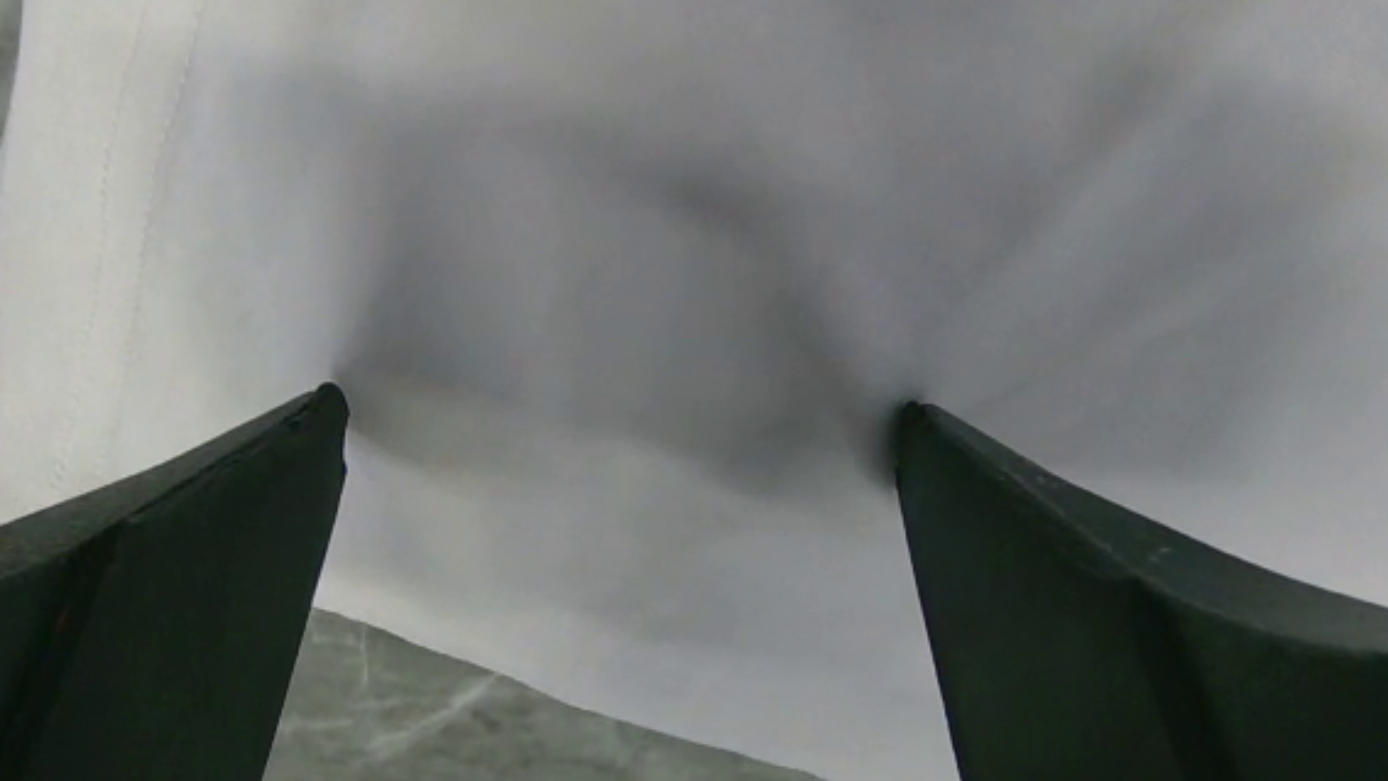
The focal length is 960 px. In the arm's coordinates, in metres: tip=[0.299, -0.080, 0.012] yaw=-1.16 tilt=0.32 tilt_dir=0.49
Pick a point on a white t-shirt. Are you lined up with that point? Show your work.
White t-shirt: at (647, 96)
Where the gripper would land: (620, 407)
Gap right in the image ≈ 0.004 m
Gap up in the image ≈ 0.052 m
Image right, in the arm's axes = (cos(yaw), sin(yaw)) = (cos(-1.16), sin(-1.16)) = (0.399, -0.917)
Image up, in the arm's axes = (-sin(yaw), cos(yaw)) = (0.917, 0.399)
Move = gap right × image right + gap up × image up = 0.004 × (0.399, -0.917) + 0.052 × (0.917, 0.399) = (0.049, 0.017) m
New position = tip + move = (0.299, -0.080) + (0.049, 0.017) = (0.348, -0.063) m
Length of the move = √(0.049² + 0.017²) = 0.052 m
Lined up (within 0.02 m)? 0.052 ≥ 0.02, so no
